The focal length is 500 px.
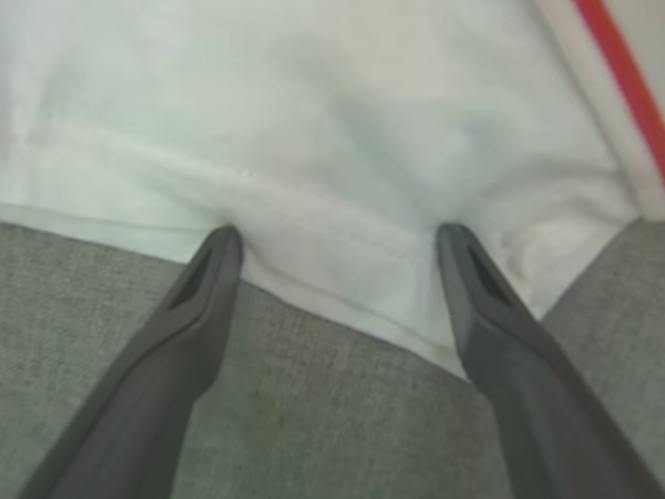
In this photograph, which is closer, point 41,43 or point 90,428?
point 90,428

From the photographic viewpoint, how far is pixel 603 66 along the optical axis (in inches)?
3.34

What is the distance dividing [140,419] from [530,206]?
0.076 m

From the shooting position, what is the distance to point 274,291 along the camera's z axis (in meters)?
0.098

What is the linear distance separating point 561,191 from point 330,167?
4.4 cm

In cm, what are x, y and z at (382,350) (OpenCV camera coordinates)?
(1.0, 2.0, 10.0)

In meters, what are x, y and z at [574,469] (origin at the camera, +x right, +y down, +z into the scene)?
(0.030, 0.027, 0.063)

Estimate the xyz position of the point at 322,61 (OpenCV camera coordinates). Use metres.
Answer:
(-0.002, -0.035, 0.089)

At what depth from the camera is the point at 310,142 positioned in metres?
0.093

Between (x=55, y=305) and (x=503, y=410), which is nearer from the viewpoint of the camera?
(x=503, y=410)

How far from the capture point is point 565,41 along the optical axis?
0.086m

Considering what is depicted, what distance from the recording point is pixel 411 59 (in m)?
0.089

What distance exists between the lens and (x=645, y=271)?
0.098m

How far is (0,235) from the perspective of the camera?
0.096 meters

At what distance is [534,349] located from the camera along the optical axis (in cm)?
7.7

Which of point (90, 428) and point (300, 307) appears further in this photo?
point (300, 307)

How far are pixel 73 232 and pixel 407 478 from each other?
8.4cm

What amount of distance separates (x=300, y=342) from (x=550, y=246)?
0.051m

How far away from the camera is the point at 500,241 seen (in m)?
0.098

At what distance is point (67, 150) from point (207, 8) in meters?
0.038

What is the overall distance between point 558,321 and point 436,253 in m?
0.027
